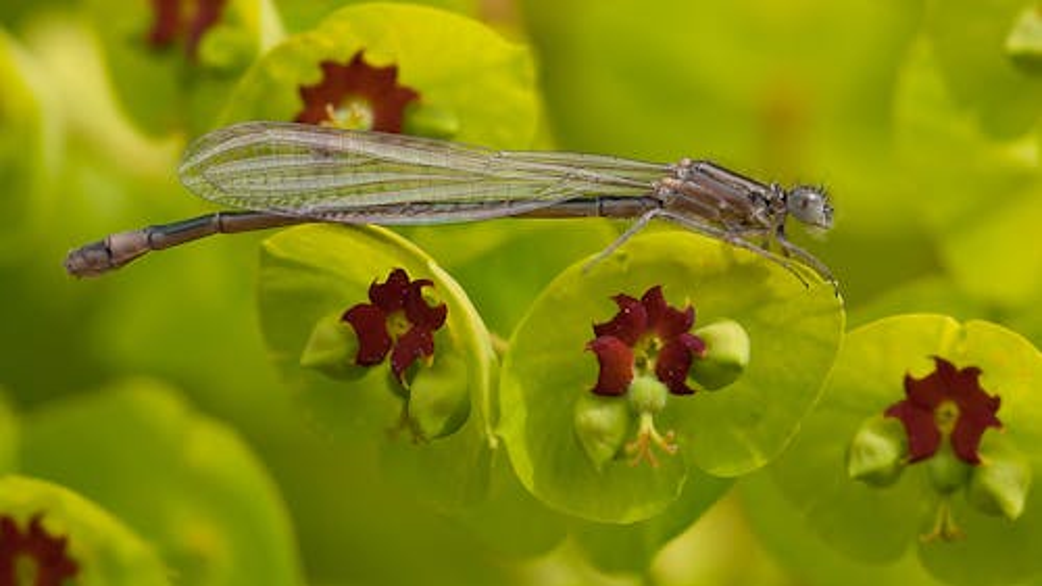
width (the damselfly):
3 millimetres
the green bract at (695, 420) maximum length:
15 millimetres
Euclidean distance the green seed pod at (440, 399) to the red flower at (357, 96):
17 millimetres
